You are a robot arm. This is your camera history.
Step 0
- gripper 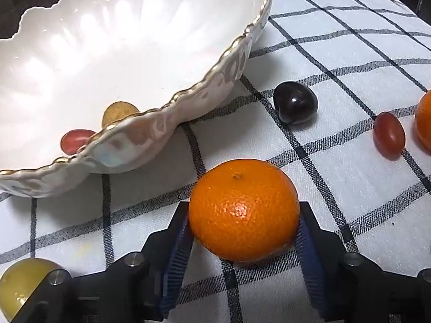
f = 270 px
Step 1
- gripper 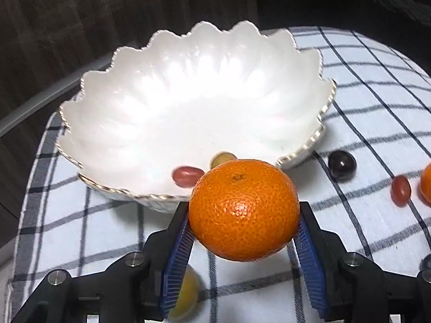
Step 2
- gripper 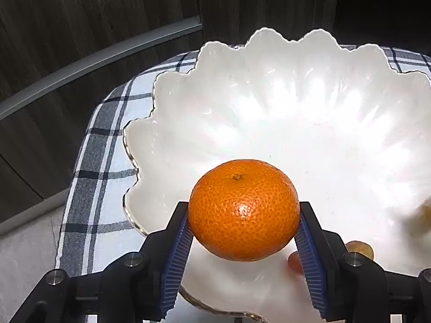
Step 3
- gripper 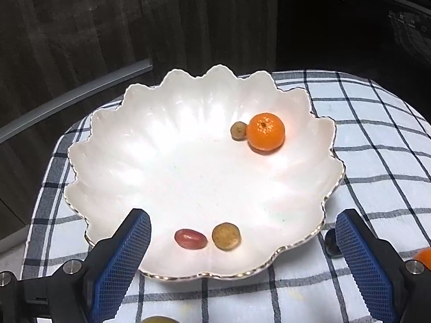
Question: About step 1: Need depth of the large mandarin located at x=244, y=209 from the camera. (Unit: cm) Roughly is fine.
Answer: It's 10cm away.

